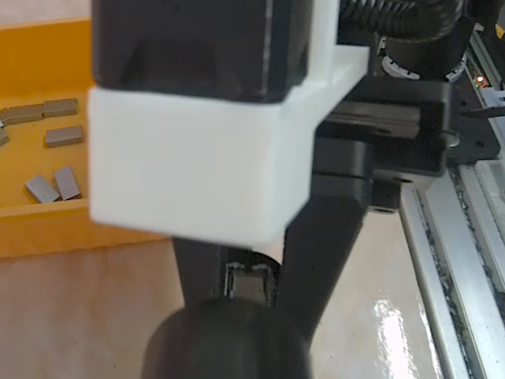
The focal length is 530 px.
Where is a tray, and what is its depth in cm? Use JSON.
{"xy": [9, 237], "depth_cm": 31.7}
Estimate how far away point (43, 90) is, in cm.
43.6
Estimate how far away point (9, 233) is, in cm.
31.4
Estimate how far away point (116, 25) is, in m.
0.077
